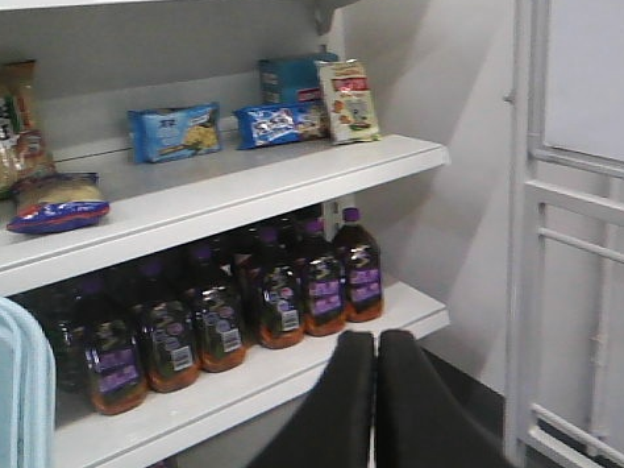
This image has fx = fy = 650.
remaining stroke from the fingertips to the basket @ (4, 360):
7.0 in
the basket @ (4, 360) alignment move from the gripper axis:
Left 7.2 in, down 4.4 in
